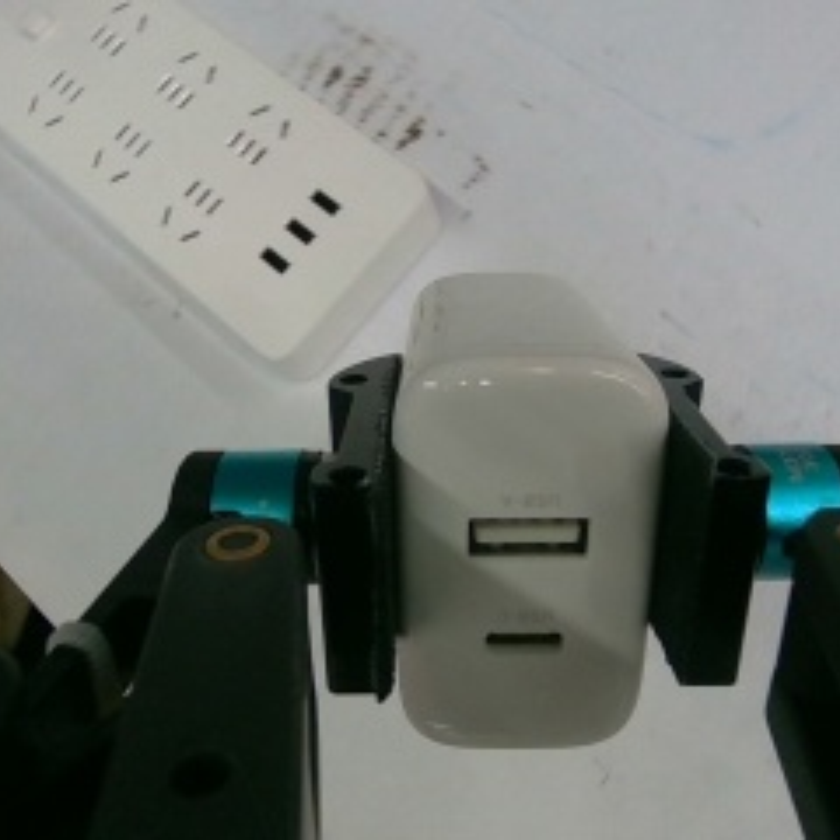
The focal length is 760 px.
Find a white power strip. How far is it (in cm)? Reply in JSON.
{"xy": [278, 215], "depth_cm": 27.8}
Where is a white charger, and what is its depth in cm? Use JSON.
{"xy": [530, 418], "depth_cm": 8.7}
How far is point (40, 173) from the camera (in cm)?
33.1
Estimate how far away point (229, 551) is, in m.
0.073
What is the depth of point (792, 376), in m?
0.263
